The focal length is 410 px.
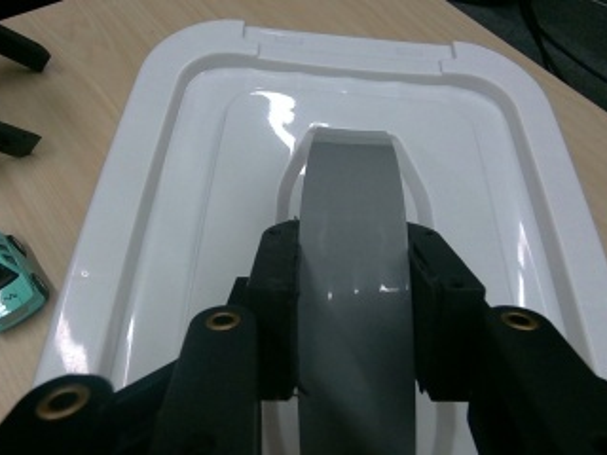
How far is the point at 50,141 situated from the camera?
328 mm

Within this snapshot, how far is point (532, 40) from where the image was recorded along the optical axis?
4.883ft

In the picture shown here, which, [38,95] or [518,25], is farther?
[518,25]

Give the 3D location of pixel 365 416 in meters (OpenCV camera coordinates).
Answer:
(0.013, 0.040, 0.087)

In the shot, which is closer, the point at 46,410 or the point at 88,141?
the point at 46,410

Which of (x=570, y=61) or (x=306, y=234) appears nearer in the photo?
(x=306, y=234)

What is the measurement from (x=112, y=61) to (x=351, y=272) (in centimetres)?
37.3

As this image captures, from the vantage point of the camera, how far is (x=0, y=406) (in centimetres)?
23.4

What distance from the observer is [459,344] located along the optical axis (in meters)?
0.079

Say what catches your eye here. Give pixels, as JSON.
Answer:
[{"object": "lid", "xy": [196, 171]}]

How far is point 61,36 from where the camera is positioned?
387 millimetres

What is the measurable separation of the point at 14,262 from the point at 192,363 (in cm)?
24.6

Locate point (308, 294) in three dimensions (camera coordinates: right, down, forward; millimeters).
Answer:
(1, 15, 93)

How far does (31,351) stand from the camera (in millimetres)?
250

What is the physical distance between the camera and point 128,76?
14.45 inches

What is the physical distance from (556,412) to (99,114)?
374mm

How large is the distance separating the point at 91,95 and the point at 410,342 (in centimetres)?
36.2

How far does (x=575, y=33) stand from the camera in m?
1.531
